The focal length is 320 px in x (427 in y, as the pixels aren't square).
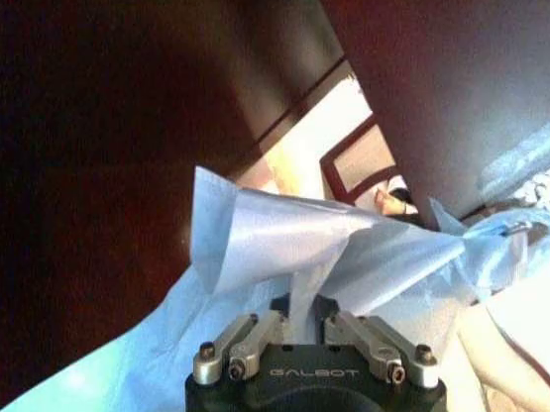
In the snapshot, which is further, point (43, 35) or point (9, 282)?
point (9, 282)

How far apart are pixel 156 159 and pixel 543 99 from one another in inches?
34.80

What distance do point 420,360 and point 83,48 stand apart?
516 mm

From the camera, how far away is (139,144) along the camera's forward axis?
78.6cm

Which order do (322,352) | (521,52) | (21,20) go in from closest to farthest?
(322,352) < (521,52) < (21,20)

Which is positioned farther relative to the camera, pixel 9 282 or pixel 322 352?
pixel 9 282

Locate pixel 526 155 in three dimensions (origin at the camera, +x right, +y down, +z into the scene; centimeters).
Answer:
(16.1, -2.4, 19.8)

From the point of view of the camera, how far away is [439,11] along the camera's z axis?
206mm

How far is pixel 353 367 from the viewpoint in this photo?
0.133 metres

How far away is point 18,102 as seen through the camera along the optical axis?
48.1 centimetres

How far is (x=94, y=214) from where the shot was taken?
692 mm

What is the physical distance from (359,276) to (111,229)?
659 millimetres

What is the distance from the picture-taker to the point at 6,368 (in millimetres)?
473

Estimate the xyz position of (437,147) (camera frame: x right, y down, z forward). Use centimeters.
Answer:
(11.2, -3.0, 21.6)

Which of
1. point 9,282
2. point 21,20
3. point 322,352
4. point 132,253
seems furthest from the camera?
point 132,253

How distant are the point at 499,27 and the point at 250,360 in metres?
0.210

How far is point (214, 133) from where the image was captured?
1.018 meters

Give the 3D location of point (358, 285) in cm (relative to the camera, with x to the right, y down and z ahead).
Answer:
(5.5, 3.9, 20.9)

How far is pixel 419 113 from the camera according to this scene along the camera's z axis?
217 mm

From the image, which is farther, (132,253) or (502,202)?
(132,253)

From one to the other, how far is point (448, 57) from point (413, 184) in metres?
0.067

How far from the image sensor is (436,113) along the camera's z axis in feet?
0.701
